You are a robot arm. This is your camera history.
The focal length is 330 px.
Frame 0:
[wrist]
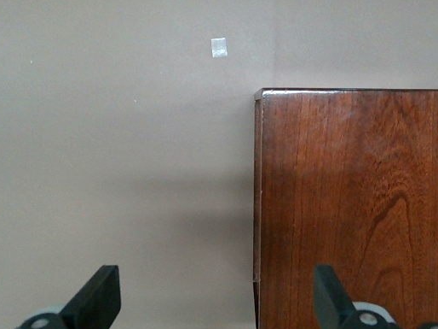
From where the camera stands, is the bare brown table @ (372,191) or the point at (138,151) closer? the bare brown table @ (372,191)
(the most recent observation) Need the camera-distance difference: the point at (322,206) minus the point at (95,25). around -181 mm
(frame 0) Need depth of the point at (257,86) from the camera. around 548 mm
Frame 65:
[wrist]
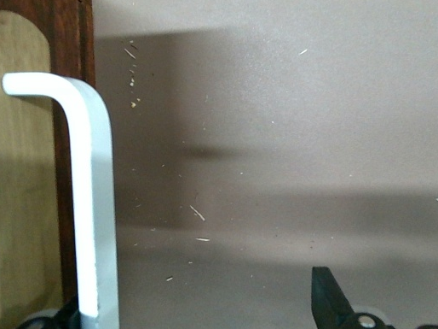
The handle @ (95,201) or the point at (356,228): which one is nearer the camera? the handle @ (95,201)
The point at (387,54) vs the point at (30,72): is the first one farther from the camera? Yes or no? yes
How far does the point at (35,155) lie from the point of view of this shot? around 131 mm
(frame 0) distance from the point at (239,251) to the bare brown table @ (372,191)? around 302 mm
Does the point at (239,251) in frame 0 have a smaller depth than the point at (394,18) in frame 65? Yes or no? no
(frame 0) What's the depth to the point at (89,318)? around 127 mm
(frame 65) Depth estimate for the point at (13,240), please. around 125 mm
